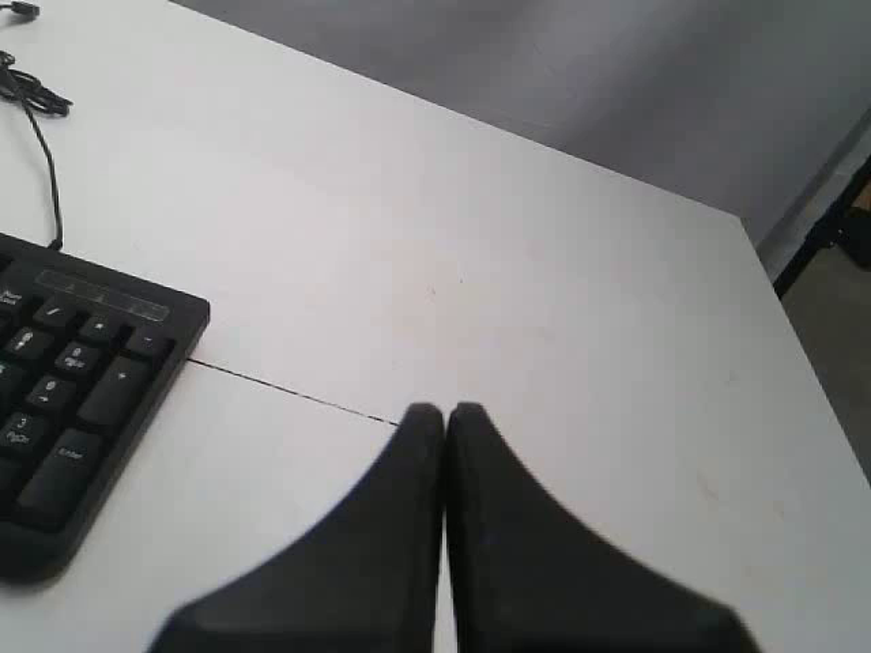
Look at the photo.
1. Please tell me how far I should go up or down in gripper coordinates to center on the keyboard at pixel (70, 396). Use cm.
down: 5 centimetres
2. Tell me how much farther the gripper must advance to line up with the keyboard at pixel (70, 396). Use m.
0.13 metres
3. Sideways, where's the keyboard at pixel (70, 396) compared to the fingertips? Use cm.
left: 14 centimetres
